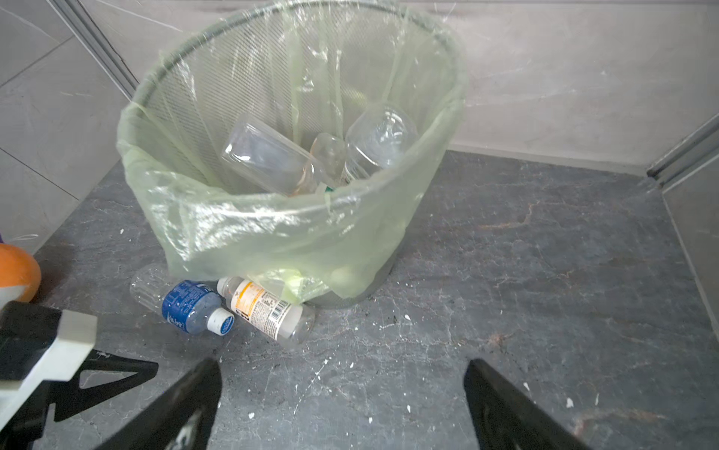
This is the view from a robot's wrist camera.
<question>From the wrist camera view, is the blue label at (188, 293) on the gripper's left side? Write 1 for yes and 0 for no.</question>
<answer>1</answer>
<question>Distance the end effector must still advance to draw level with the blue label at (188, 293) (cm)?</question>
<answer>21.9 cm.</answer>
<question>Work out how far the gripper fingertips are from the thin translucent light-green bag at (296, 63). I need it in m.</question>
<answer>0.311 m.</answer>
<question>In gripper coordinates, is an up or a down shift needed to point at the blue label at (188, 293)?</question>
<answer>Down.</answer>
